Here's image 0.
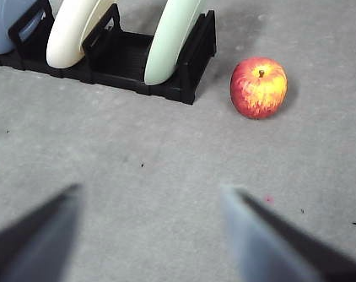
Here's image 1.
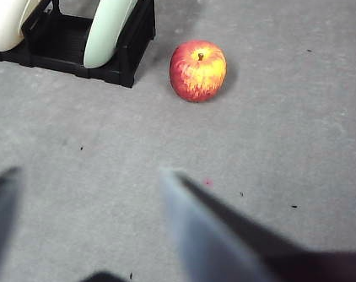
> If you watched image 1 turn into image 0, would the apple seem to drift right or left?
Right.
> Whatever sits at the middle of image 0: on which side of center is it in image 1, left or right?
Left.
